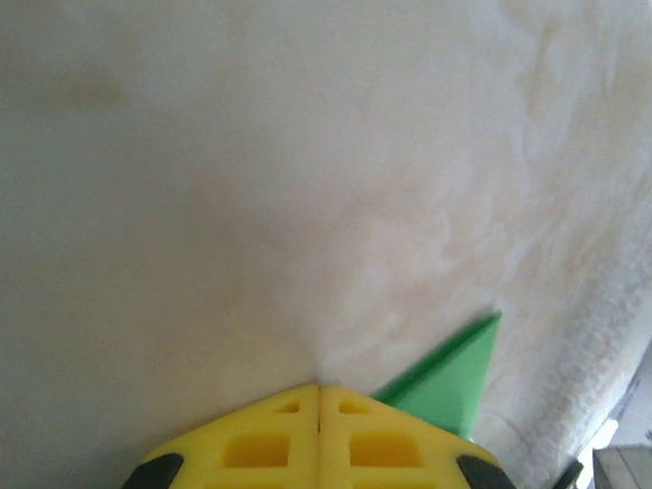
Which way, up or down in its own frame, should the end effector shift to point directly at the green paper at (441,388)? Move the gripper down.
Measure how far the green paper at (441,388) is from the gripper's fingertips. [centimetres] Around 5.5 cm to the green paper.
